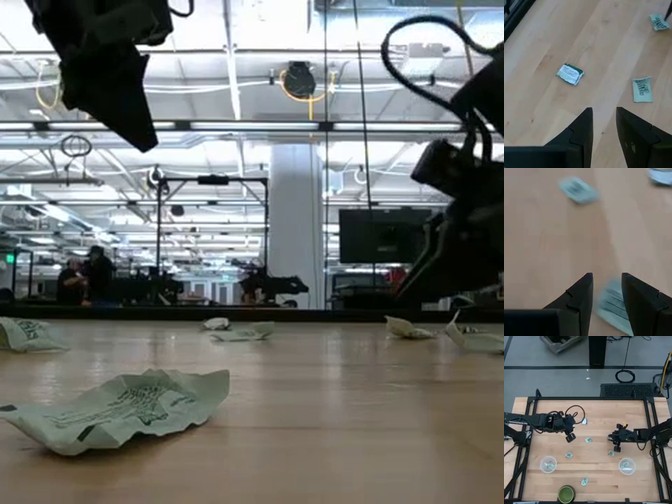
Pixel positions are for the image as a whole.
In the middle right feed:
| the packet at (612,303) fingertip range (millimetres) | 34 |
